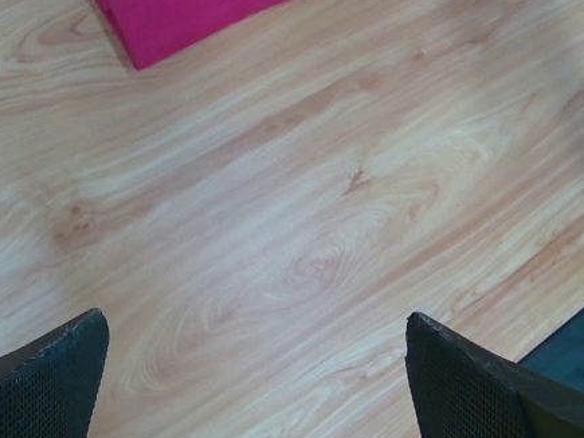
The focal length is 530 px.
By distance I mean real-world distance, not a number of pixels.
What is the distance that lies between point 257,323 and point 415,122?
0.19 metres

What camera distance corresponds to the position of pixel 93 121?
0.32 m

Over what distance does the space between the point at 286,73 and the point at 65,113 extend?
0.491ft

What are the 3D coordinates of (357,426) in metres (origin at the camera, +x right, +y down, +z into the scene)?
(0.049, 0.154, 0.382)

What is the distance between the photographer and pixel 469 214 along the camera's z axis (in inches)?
16.81

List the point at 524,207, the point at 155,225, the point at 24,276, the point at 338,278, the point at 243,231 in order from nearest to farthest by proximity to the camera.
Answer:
the point at 24,276 < the point at 155,225 < the point at 243,231 < the point at 338,278 < the point at 524,207

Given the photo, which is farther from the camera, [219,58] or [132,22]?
[219,58]

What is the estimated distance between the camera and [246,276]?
0.35 m

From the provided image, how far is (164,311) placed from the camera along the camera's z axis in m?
0.33

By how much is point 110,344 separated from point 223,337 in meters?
0.07

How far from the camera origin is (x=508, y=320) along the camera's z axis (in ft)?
1.44

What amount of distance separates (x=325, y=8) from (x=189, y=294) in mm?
223

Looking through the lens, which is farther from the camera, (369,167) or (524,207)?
(524,207)

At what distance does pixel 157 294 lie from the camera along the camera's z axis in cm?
33.1

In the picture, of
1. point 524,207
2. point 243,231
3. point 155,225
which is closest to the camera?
point 155,225

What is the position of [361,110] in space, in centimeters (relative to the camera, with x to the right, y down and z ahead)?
(5.0, -7.8, 39.3)

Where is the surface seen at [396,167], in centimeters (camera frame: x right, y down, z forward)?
(7.8, -3.8, 40.3)

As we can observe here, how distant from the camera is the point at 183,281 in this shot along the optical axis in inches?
13.28

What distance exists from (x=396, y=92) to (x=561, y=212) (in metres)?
0.19

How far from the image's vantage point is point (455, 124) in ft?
1.39

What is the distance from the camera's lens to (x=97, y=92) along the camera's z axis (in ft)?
1.06

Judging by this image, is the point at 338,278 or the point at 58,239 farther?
the point at 338,278

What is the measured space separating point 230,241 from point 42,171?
0.12 m
